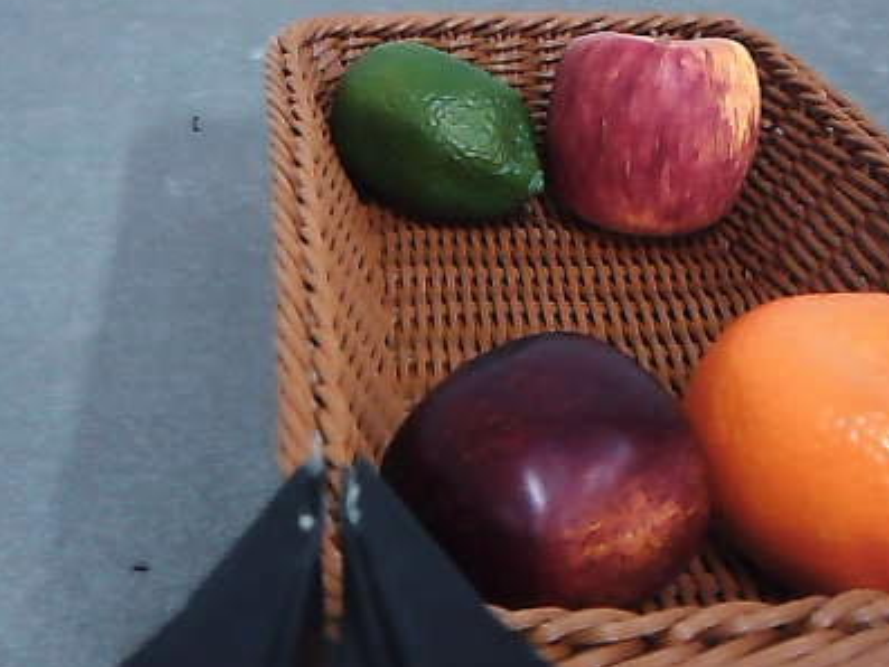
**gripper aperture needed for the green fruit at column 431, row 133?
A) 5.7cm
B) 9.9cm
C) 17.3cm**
A

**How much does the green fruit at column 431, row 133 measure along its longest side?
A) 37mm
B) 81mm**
B

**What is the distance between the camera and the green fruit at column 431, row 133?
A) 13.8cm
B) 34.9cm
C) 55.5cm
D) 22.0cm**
B

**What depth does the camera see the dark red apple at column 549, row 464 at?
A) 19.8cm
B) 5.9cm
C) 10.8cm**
A

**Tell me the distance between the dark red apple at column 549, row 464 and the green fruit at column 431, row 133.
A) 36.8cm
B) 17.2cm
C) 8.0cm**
B

